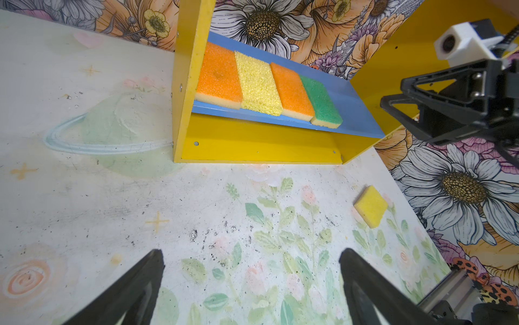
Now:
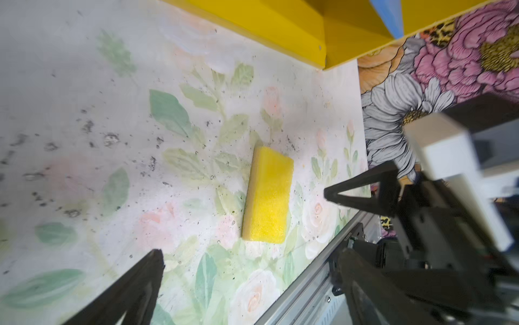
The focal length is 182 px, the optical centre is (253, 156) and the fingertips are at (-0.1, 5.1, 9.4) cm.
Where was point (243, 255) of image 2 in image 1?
[311, 308]
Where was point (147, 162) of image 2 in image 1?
[247, 238]
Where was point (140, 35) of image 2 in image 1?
[239, 180]
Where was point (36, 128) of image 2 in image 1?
[211, 226]
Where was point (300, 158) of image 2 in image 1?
[342, 231]
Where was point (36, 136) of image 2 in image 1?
[211, 230]
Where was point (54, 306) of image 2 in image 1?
[218, 312]
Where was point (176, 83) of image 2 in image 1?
[255, 197]
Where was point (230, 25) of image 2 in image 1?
[275, 161]
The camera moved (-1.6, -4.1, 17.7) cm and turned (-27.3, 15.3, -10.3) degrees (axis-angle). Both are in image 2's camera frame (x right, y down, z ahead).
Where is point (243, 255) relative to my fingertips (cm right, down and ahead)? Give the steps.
In image 1: (311, 308)
Lens distortion: small
With the camera's turn undone = (311, 308) rotated by (27.3, -15.3, 10.3) degrees = (239, 196)
Disparity in y = 196 - 255 = -59 px
Pixels from centre = 196 - 156 = 40 px
Depth = (focal length · move down - pixels from centre · move ahead) / disparity = (182 · (-4.1) - 40 · 17.7) / (-59) = (-746.2 - 708) / (-59) = -1454.2 / (-59) = 24.6 cm
Right of the camera ≈ -1.3 cm
Down from the camera ≈ 12.5 cm
From the fingertips = (right, down, depth) - fingertips = (-1.3, 12.5, 24.6) - (-0.1, 5.1, 9.4) = (-1.2, 7.4, 15.2) cm
Would closing now pinch that exact spot? no
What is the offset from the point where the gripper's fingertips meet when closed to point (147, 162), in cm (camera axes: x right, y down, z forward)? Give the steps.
In image 1: (247, 238)
Lens distortion: small
With the camera's turn undone = (247, 238) rotated by (27.3, -15.3, 10.3) degrees = (192, 141)
Disparity in x = 192 - 147 = 45 px
Pixels from centre = 192 - 253 = -61 px
Depth = (focal length · move right - pixels from centre · move ahead) / disparity = (182 · (-1.6) - (-61) · 17.7) / 45 = (-291.2 - (-1079.7)) / 45 = 788.5 / 45 = 17.5 cm
Right of the camera = (x - centre x) · depth / focal length = (147 - 253) · 17.5 / 182 = -10.2 cm
Down from the camera = (y - centre y) · depth / focal length = (162 - 156) · 17.5 / 182 = 0.6 cm
From the fingertips = (right, down, depth) - fingertips = (-10.2, 0.6, 17.5) - (-0.1, 5.1, 9.4) = (-10.1, -4.5, 8.1) cm
Would closing now pinch that exact spot? no
